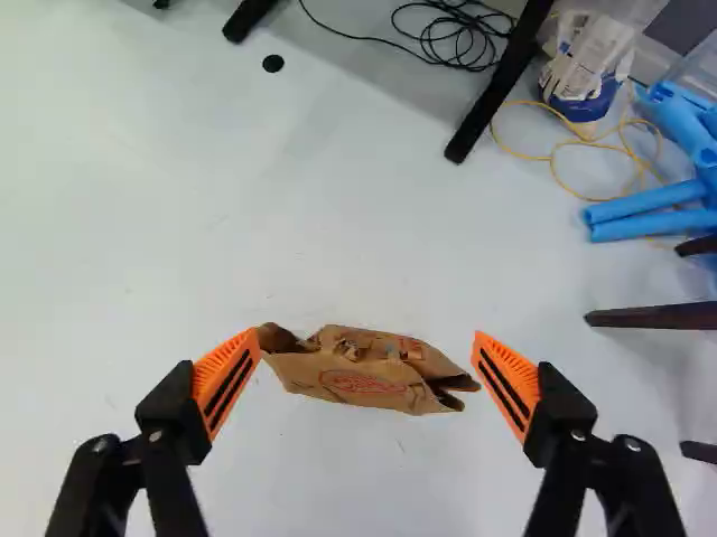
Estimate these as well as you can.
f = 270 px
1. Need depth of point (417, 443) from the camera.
Roughly 70.3cm.
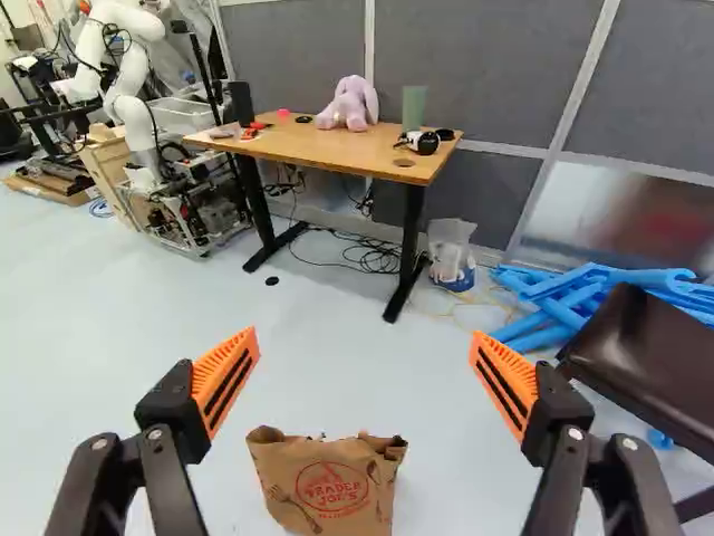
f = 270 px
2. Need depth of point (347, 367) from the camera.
Roughly 110.1cm.
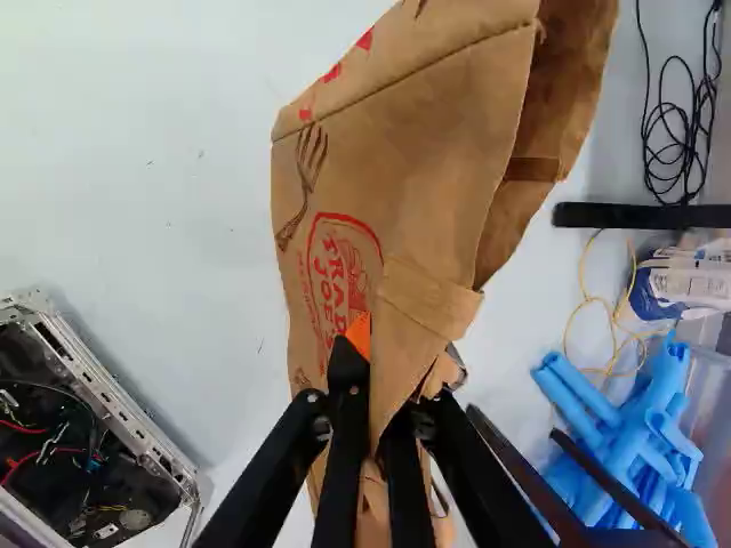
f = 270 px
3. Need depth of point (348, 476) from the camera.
Roughly 9.4cm.
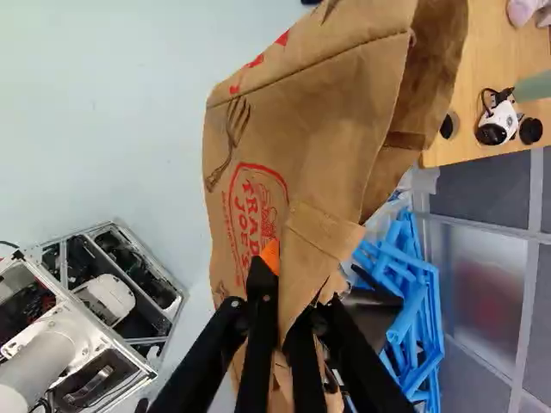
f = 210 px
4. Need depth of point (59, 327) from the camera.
Roughly 56.6cm.
